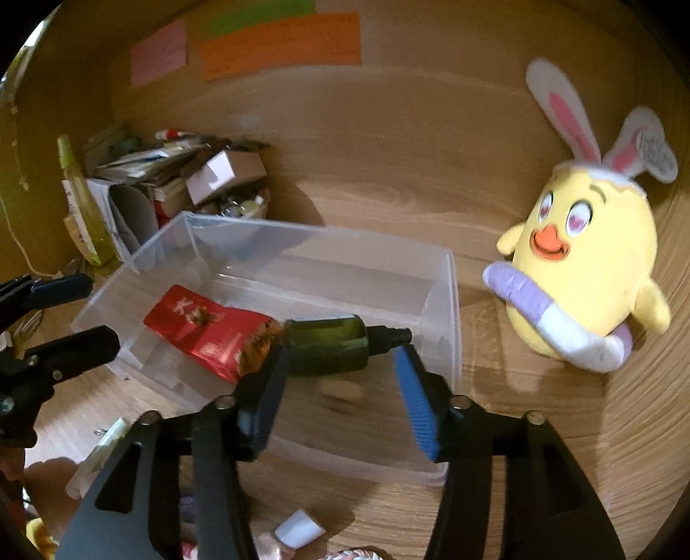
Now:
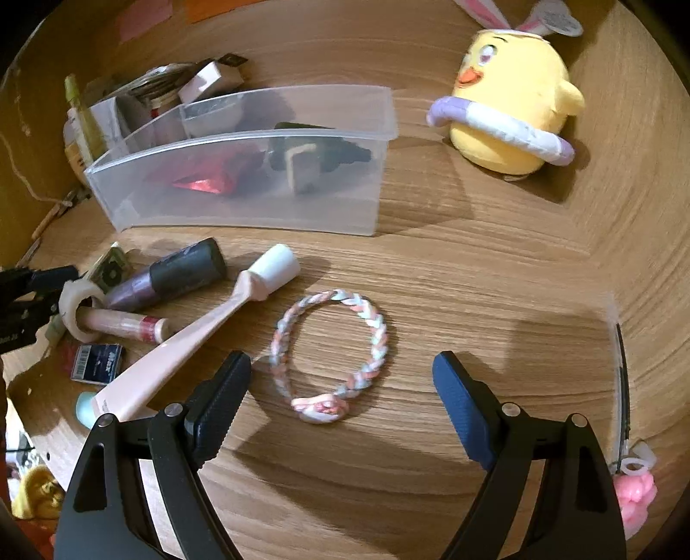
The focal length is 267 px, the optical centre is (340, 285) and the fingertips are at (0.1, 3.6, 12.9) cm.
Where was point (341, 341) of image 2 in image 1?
out of view
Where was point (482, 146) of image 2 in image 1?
[541, 342]
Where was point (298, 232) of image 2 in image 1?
[324, 471]
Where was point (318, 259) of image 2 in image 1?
[343, 511]
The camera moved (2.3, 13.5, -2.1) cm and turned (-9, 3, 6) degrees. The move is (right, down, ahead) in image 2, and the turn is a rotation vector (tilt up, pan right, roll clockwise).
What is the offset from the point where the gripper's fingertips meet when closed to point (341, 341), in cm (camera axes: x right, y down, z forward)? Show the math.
In image 1: out of view, so can't triangulate
Depth ≈ 13.0 cm
Right of the camera = (x − centre x) × depth / focal length = (341 − 340) × 13.0 / 267 = 0.0 cm
Down from the camera = (y − centre y) × depth / focal length = (341 − 285) × 13.0 / 267 = 2.7 cm
Offset = (right, down, depth) − fingertips = (0.0, 2.7, 13.0) − (0.1, 3.6, 12.9) = (-0.1, -0.9, 0.1) cm
Between the fingers? yes
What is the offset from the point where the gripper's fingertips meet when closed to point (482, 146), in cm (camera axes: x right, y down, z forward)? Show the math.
In image 1: (541, 342)
Lens distortion: too large to triangulate
Depth ≈ 20.1 cm
Right of the camera ≈ 13.5 cm
Down from the camera ≈ -13.3 cm
Offset = (right, down, depth) − fingertips = (13.5, -13.3, 20.1) − (0.1, 3.6, 12.9) = (13.4, -16.9, 7.2) cm
Between the fingers? no
